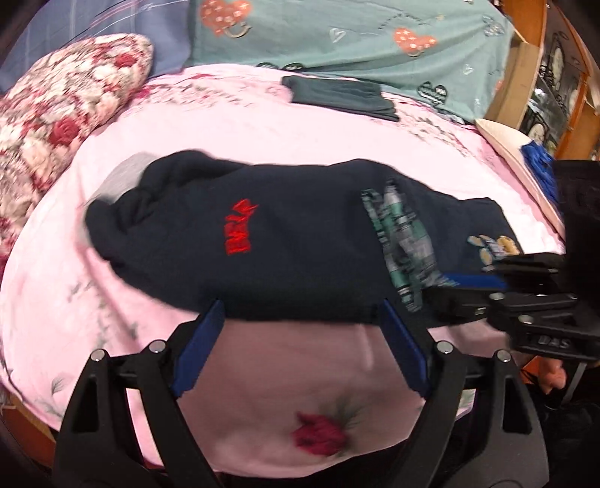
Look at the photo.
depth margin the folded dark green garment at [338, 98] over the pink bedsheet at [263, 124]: 108 mm
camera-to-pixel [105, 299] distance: 114 mm
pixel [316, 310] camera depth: 136 mm
